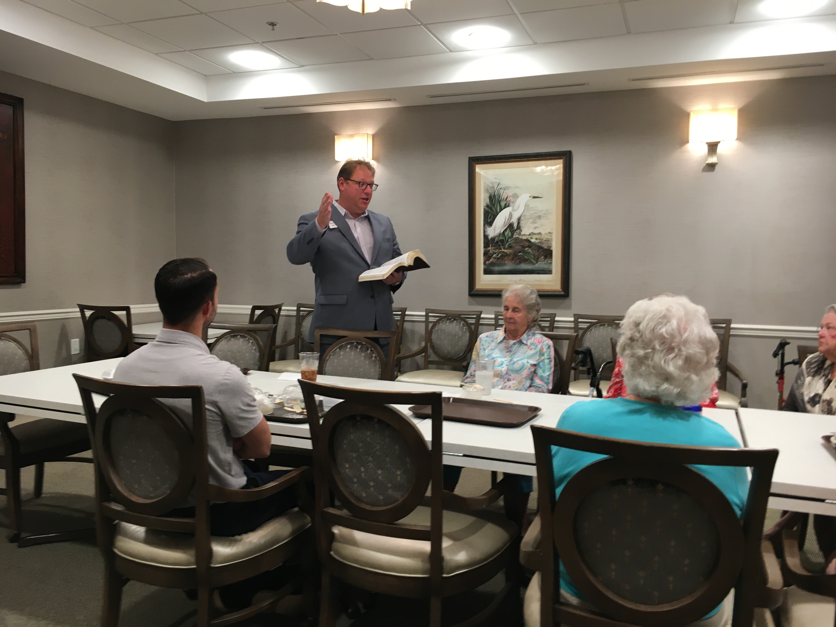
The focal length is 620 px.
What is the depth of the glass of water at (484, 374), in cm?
247.7
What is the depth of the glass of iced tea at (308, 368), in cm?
243.9
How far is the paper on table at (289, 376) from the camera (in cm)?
293.0
